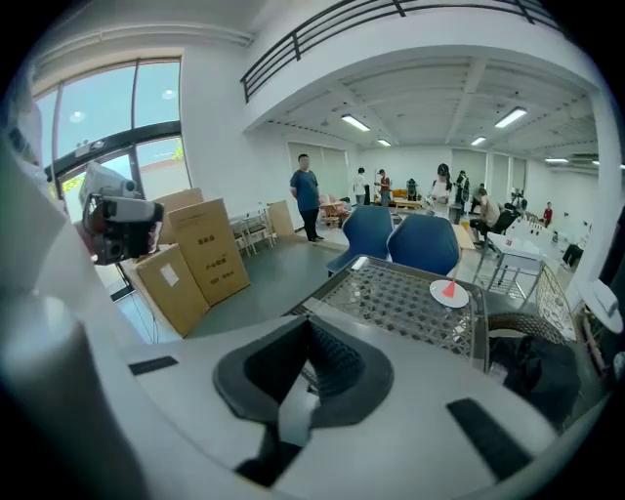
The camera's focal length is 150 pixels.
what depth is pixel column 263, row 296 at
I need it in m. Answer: About 1.515m from the camera.
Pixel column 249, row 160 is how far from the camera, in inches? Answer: Looks like 108.8in.
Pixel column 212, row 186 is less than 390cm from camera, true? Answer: Yes.
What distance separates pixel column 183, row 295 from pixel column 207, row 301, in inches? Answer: Estimated: 12.2in.
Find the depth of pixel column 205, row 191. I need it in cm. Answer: Its depth is about 231.0cm.
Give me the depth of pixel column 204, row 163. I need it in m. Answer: 2.156m or so.
